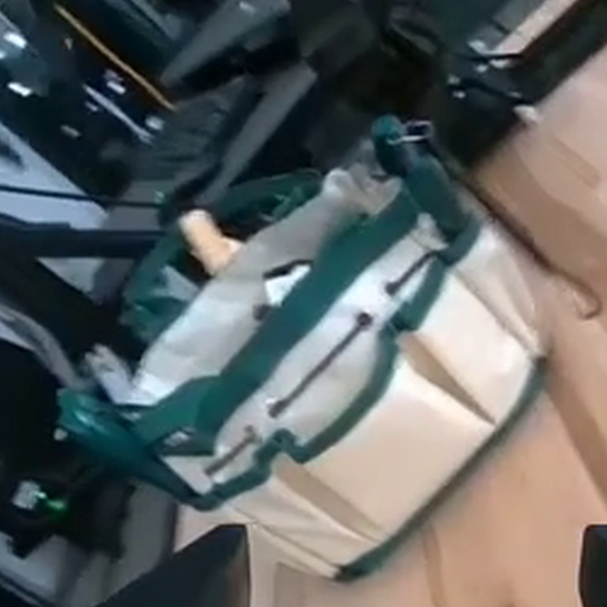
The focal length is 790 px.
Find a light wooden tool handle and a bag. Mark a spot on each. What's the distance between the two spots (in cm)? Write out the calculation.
Light wooden tool handle: pixel (212, 246), depth ≈ 45.2 cm
Bag: pixel (336, 377), depth ≈ 36.2 cm
Difference across the image ≈ 10.8 cm
Depth difference = 45.2 - 36.2 = 9.0 cm
Total distance = sqrt(difference across the image^2 + depth difference^2) = sqrt(10.8^2 + 9.0^2) = 14.1 cm
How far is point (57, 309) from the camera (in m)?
0.699
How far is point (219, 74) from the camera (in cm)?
124.8
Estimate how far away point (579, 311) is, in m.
0.443
